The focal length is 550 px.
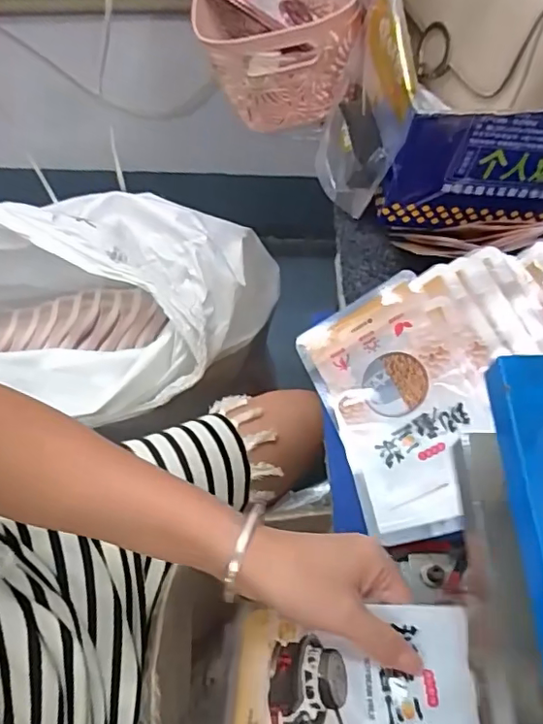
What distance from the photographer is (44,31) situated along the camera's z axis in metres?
0.986

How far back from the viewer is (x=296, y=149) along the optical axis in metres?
1.194

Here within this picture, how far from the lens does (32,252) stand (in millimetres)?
746

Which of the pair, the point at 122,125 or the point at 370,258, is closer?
the point at 370,258

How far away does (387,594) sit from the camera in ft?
1.045

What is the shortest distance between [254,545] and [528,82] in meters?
0.504

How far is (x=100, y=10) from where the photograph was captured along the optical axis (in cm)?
93.1

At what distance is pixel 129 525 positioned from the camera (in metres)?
0.324

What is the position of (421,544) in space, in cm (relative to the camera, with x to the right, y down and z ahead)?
(11.0, 13.6, 39.0)

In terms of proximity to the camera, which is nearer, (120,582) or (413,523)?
(413,523)

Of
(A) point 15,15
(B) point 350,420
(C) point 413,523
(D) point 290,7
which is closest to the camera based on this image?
(C) point 413,523

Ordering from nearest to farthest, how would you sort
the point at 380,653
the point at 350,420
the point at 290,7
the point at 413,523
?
the point at 380,653 → the point at 413,523 → the point at 350,420 → the point at 290,7

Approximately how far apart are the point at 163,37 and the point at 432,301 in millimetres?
834

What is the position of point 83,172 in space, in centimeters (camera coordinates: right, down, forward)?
(-38.1, -37.6, 116.9)

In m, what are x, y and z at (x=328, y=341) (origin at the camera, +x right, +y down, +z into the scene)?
(0.047, -0.014, 0.452)

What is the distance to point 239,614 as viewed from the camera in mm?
664

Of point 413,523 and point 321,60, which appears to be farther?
point 321,60

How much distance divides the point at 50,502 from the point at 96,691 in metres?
0.189

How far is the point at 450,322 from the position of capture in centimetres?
41.9

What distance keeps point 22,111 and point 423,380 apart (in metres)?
1.015

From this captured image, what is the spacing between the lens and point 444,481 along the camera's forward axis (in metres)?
0.386

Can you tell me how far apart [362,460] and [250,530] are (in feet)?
0.398

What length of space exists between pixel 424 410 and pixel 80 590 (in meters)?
0.320
